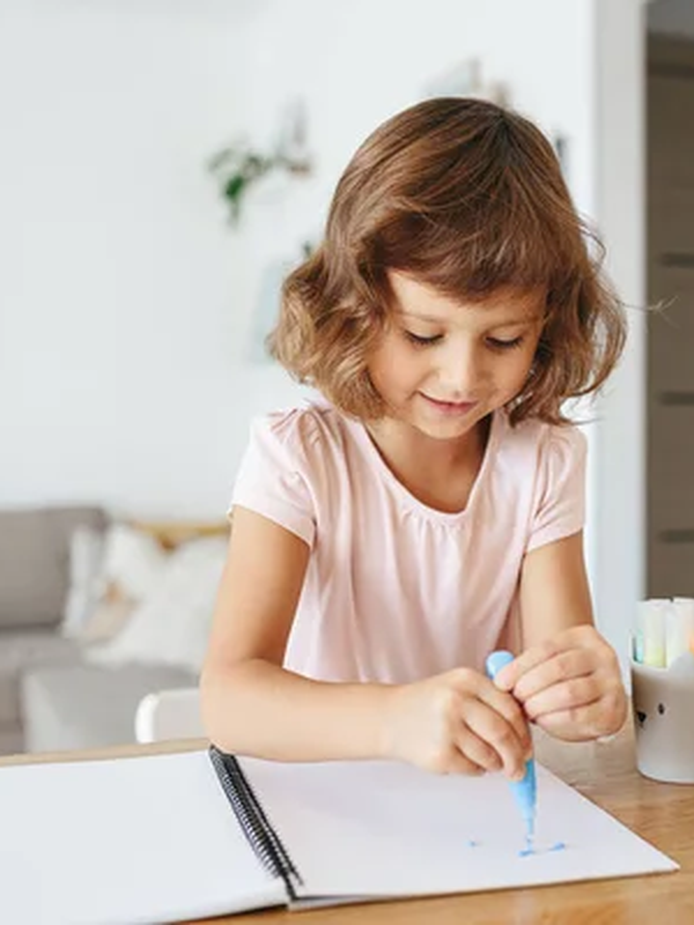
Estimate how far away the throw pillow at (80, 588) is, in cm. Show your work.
Opposite edges: (85, 524), (73, 638)
Actual size ~ 37.0 cm
Size in pixels = sqrt((85 - 73)**2 + (638 - 524)**2) = 115 px
Focal length ~ 1240 px
Depth = focal length * actual size / size in pixels = 1240 * 37.0 / 115 = 399.0 cm
